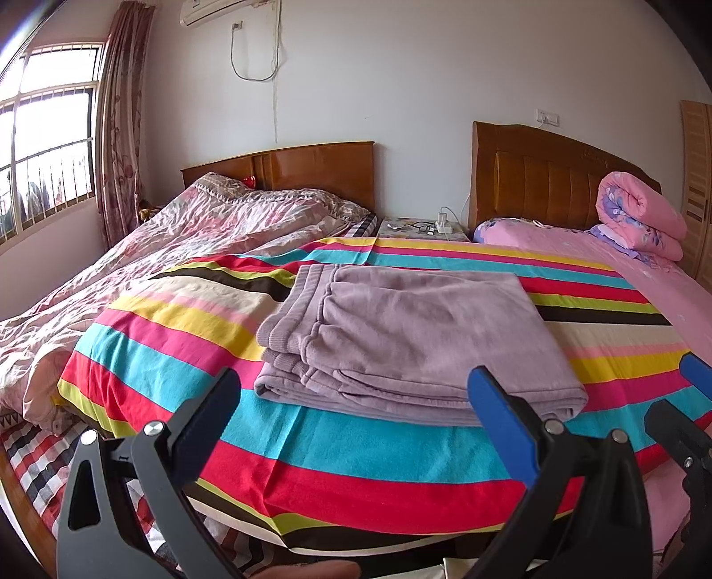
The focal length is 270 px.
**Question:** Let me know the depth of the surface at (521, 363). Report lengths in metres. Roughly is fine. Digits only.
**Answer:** 0.22

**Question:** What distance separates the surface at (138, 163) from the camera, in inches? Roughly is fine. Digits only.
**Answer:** 60

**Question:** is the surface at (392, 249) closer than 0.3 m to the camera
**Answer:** nope

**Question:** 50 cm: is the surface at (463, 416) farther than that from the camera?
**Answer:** nope

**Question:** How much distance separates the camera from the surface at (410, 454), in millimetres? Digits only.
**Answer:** 199

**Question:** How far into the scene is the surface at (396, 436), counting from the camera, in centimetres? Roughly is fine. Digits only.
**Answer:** 22

